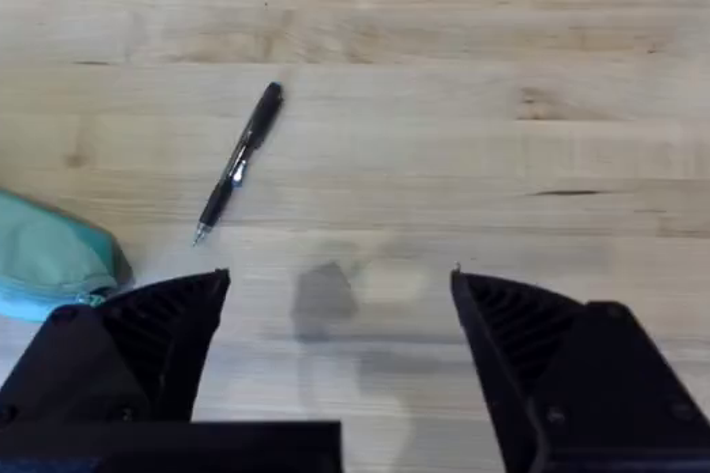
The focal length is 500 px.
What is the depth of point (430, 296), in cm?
39.4
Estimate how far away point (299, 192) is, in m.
0.41
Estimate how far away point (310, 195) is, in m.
0.41
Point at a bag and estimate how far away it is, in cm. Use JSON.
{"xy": [3, 245], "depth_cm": 33.8}
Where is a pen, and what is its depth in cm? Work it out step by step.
Pixel: (238, 159)
Endpoints: (201, 239), (280, 84)
Span in pixels = sqrt((280 - 201)^2 + (239 - 84)^2) = 174 px
Actual span ≈ 14.2 cm
Depth = focal length * actual span / span in pixels = 500 * 14.2 / 174 = 40.8 cm
